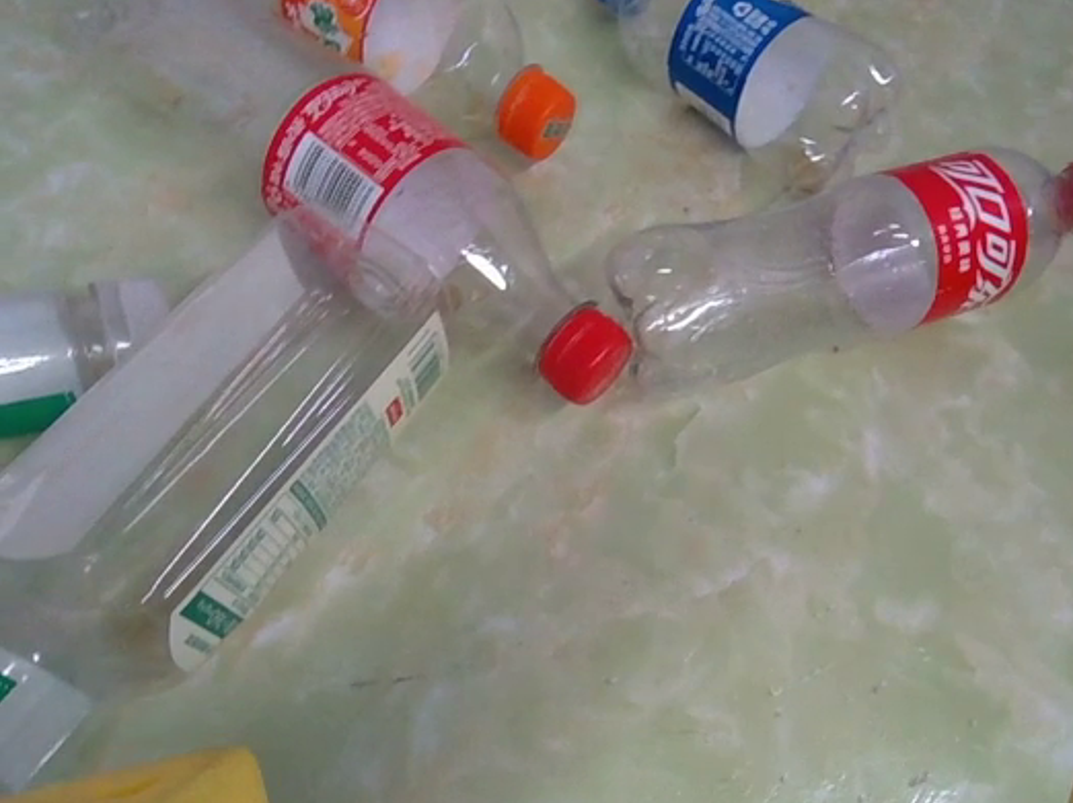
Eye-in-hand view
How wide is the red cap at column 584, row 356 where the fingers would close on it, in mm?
about 29 millimeters
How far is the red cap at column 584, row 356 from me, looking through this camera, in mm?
about 257 millimeters
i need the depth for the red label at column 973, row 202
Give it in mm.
about 294 millimeters
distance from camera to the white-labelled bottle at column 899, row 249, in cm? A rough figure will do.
about 29 centimeters
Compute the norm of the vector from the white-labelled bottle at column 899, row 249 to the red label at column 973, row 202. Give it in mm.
about 37 millimeters
